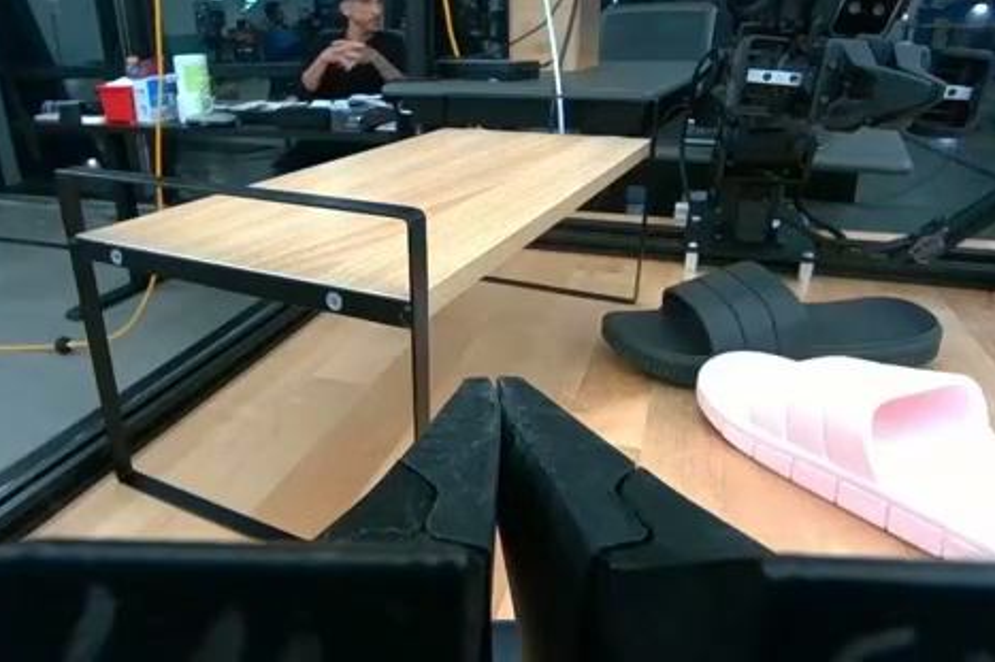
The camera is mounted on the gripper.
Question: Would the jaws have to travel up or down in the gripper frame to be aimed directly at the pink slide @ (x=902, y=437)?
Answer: Down.

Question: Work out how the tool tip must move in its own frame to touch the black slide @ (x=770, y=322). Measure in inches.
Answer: Right by 8.7 inches, down by 5.0 inches, forward by 13.1 inches.

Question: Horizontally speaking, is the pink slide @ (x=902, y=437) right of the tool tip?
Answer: Yes.

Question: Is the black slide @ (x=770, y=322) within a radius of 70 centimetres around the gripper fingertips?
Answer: Yes.

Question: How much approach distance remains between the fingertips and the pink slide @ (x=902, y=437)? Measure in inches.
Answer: About 8.1 inches.

